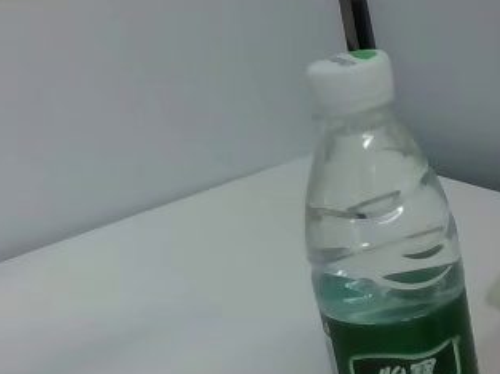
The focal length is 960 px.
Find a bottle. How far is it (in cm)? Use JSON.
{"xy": [384, 245], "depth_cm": 36.4}
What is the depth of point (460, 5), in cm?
74.8
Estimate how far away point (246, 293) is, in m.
0.64
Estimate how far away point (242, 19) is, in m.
0.86
